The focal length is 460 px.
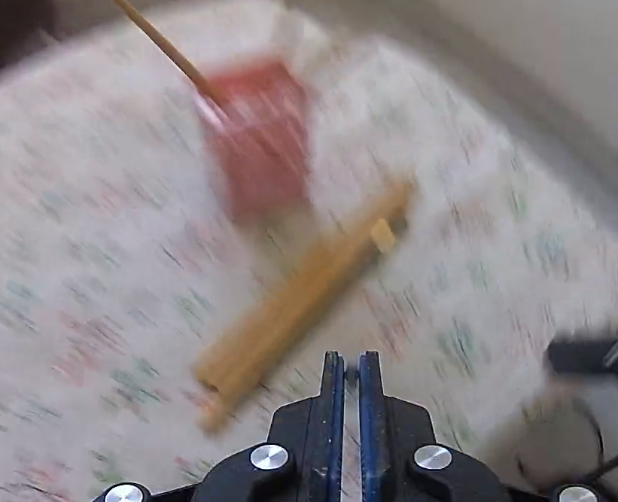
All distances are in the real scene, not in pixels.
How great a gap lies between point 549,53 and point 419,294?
2.447 feet

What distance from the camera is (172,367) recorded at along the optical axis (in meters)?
0.296

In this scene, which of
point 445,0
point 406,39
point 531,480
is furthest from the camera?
point 406,39

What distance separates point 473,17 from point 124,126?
2.867 feet

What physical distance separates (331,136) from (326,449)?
0.386m

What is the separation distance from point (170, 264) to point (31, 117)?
28.5 cm

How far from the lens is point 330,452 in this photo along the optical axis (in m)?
0.086

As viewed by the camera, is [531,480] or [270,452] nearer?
[270,452]

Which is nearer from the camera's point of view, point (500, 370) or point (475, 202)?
point (500, 370)

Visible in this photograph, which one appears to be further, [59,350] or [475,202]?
[475,202]

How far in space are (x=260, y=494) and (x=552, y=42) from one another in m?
0.972

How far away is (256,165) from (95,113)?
24.7 cm

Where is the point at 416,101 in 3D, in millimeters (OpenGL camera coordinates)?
(117, 167, -487)

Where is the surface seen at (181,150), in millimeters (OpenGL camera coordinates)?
(-121, 94, -421)

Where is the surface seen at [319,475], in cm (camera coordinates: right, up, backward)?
(0.1, -4.2, -8.0)

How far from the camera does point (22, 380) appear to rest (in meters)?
0.279

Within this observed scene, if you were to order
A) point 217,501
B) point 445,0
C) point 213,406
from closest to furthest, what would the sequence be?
point 217,501, point 213,406, point 445,0

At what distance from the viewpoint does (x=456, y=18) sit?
3.275ft

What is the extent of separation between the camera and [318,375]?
29.7 cm

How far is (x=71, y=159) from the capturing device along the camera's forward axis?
410 millimetres

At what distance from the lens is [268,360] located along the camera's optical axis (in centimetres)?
30.1

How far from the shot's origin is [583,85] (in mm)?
747

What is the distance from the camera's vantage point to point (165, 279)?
33.7 cm
